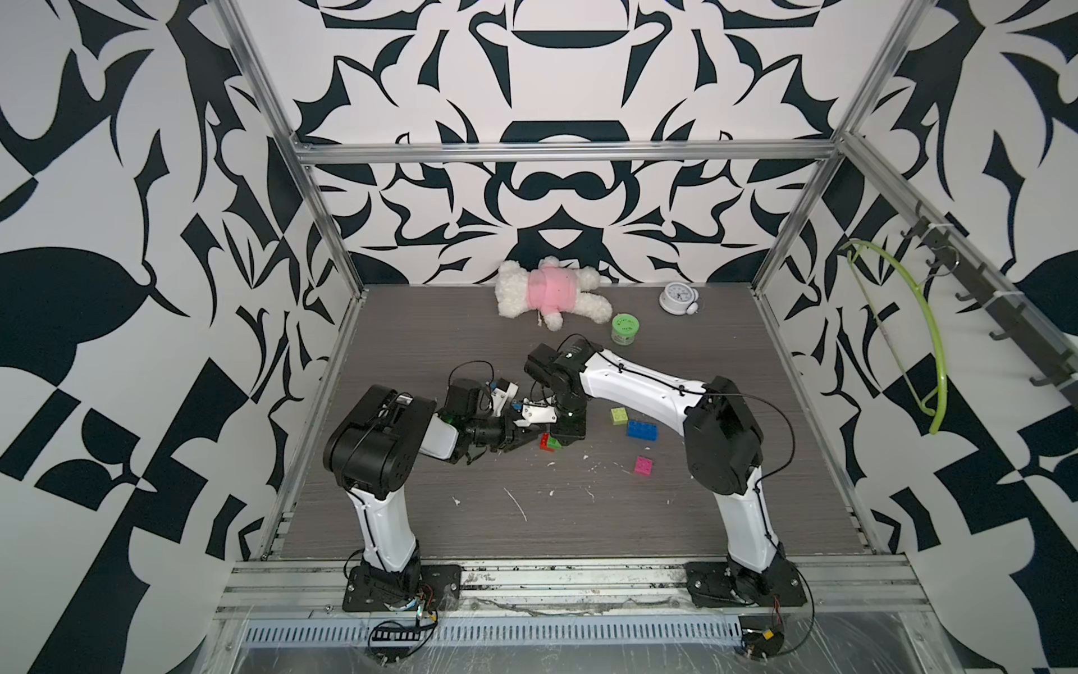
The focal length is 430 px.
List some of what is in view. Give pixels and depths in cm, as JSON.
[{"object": "pink lego brick", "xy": [643, 467], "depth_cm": 87.9}, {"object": "green lidded jar", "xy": [624, 326], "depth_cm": 108.2}, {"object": "white alarm clock", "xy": [677, 297], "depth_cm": 116.1}, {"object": "aluminium frame rail", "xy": [578, 147], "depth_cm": 94.8}, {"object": "white teddy bear pink shirt", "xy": [556, 291], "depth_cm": 109.7}, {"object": "yellow-green lego brick", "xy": [619, 418], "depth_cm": 95.6}]
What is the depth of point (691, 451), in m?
0.533
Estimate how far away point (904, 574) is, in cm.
78.4
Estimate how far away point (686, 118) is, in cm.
91.3
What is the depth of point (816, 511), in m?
0.850
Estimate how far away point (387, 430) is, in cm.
58.1
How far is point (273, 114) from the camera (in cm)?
86.4
